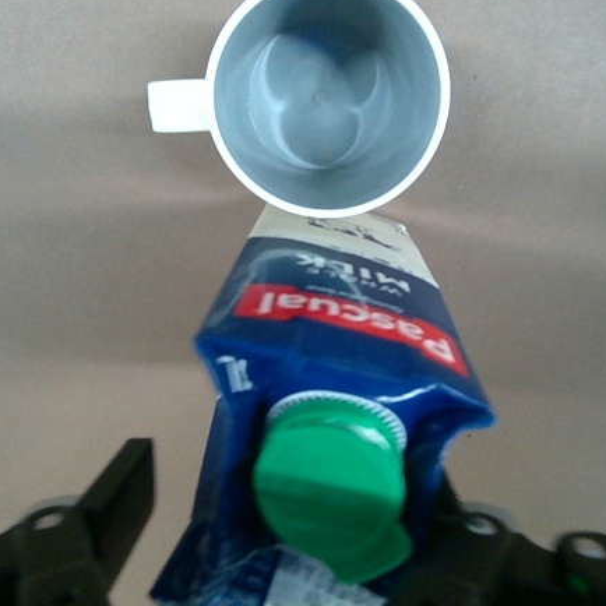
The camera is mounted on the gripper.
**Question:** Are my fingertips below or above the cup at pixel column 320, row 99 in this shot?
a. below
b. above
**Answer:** a

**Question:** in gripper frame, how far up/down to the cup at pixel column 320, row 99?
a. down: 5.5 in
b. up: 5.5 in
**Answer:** b

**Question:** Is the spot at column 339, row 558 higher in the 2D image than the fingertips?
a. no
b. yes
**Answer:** a

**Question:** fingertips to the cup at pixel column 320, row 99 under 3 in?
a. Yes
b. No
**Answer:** b

